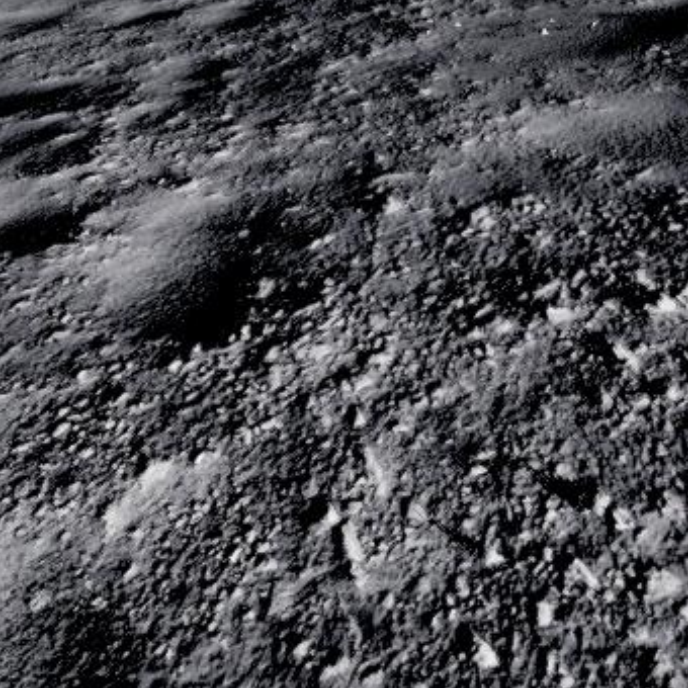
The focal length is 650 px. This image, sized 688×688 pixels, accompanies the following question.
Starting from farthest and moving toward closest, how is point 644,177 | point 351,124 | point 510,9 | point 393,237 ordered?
point 510,9 > point 351,124 > point 644,177 > point 393,237

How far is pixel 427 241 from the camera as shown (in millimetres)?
2434

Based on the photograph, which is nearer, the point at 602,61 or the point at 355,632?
the point at 355,632

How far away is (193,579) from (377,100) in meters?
2.93

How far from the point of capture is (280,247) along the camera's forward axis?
2.47 m

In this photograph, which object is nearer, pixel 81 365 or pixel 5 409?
pixel 5 409

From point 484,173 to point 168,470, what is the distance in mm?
1887

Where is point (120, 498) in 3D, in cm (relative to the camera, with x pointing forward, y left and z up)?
(158, 56, -39)

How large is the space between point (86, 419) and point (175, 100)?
2.75 m

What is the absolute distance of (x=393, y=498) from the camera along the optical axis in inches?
62.5

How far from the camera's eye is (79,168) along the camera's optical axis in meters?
3.12

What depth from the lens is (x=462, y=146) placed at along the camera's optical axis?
3038 mm

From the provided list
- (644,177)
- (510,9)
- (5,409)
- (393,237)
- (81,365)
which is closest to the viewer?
(5,409)

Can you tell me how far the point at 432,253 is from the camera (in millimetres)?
2370

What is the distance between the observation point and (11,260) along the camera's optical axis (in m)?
2.45

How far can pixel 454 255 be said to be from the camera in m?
2.35

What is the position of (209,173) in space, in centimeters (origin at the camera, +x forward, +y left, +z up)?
(303, 66, 83)

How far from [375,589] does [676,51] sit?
361cm

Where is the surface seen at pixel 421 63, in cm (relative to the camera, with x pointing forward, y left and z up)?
(403, -46, 174)

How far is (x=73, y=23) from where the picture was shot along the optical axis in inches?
224

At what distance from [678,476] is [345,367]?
848 mm

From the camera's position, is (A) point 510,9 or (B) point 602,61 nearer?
(B) point 602,61

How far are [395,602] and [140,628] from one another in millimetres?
534
